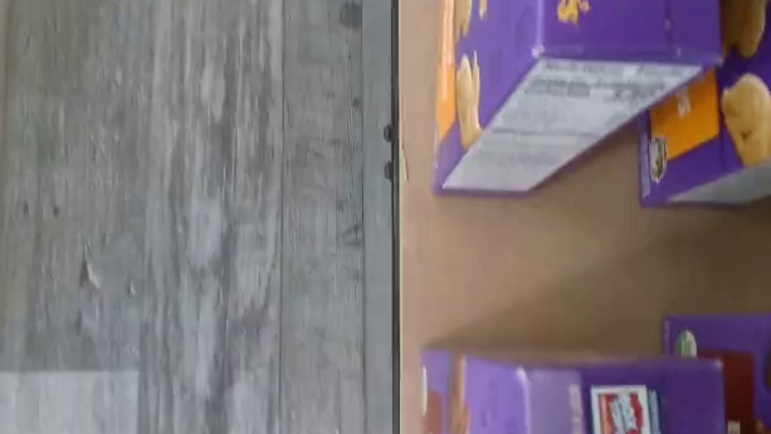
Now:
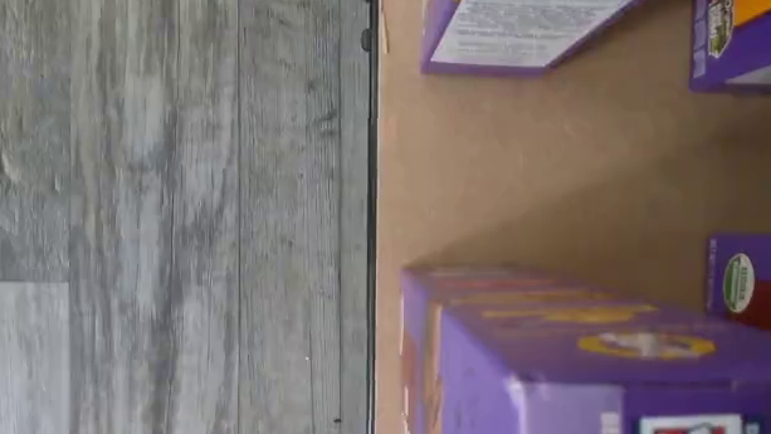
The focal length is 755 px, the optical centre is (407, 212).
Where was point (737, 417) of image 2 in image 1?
[643, 386]
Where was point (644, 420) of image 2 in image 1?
[592, 389]
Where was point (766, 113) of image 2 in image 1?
[700, 223]
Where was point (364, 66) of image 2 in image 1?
[385, 189]
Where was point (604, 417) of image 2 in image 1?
[570, 387]
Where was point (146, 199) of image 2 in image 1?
[205, 298]
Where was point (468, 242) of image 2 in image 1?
[472, 326]
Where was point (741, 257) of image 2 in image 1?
[686, 333]
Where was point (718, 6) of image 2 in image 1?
[656, 145]
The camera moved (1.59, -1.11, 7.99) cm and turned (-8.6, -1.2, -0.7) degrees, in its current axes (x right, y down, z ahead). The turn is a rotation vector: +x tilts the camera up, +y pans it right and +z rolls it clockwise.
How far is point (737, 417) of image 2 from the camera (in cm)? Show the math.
In image 1: (643, 386)
Lens distortion: small
Corrected for the turn = (643, 386) rotated by (8.6, 1.2, 0.7) degrees = (653, 273)
Disparity in y = 273 - 417 = -144 px
Pixels from centre = 273 - 212 = 61 px
Depth = (focal length * move down - pixels from centre * move ahead) / disparity = (755 * (-1.11) - 61 * 7.99) / (-144) = (-838.05 - 487.39) / (-144) = -1325.44 / (-144) = 9.2 cm
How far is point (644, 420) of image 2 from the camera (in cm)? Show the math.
In image 1: (592, 389)
Lens distortion: small
Corrected for the turn = (592, 389) rotated by (8.6, 1.2, 0.7) degrees = (603, 276)
Disparity in y = 276 - 420 = -144 px
Pixels from centre = 276 - 212 = 64 px
Depth = (focal length * move down - pixels from centre * move ahead) / disparity = (755 * (-1.11) - 64 * 7.99) / (-144) = (-838.05 - 511.36) / (-144) = -1349.41 / (-144) = 9.4 cm
